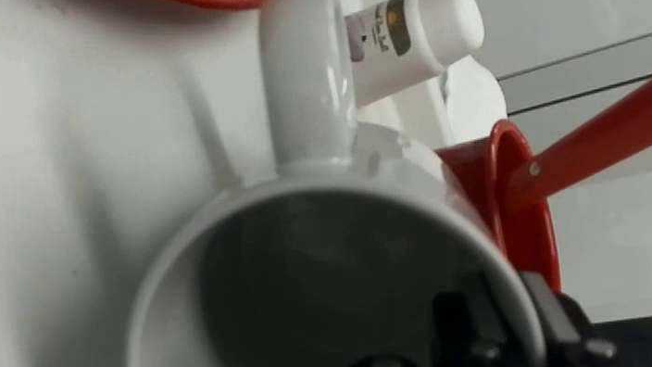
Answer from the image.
Give a pixel on a white mug, and its distance along the optical axis in mm. Not visible? Then just say "not visible".
<326, 270>, 196 mm

between the spot at <302, 24> and the spot at <216, 363> which is further from camera
Reply in plain English.
The spot at <216, 363> is farther.

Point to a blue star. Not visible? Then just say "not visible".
not visible

